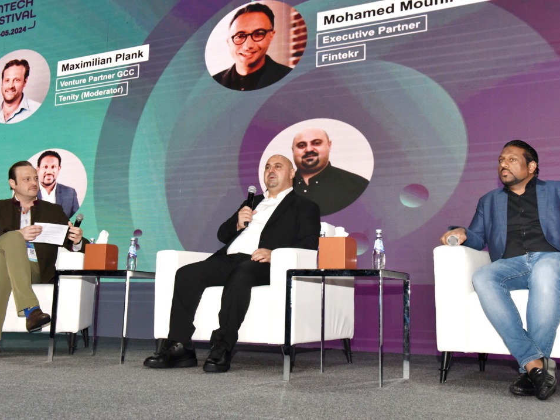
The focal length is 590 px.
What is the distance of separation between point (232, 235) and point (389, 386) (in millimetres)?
1412

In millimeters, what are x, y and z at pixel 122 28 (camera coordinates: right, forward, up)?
(-1347, 5059, 1551)

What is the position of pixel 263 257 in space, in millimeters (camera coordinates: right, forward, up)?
(-81, 2994, -241)

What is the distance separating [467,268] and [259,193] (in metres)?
1.98

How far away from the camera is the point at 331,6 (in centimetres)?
420

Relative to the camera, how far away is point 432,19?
3860mm

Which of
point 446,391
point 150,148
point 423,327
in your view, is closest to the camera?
point 446,391

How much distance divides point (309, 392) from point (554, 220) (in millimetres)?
1391

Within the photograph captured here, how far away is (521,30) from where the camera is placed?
11.8 ft

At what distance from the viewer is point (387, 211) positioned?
382 cm

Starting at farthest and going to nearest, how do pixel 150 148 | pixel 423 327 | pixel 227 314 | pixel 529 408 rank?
pixel 150 148, pixel 423 327, pixel 227 314, pixel 529 408

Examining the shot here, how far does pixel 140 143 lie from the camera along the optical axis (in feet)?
15.7

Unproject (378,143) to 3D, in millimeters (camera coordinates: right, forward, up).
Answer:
(653, 3910, 441)

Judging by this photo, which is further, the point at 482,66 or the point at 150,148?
the point at 150,148

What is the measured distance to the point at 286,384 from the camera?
2400 mm

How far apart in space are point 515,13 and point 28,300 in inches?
131

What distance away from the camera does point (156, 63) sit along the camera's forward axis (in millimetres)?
4849

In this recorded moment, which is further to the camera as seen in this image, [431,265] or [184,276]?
[431,265]

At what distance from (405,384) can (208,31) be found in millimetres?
3262

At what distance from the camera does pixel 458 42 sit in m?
3.76

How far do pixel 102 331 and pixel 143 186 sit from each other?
1.20 m

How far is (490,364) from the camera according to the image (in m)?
3.25

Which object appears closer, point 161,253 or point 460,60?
point 161,253
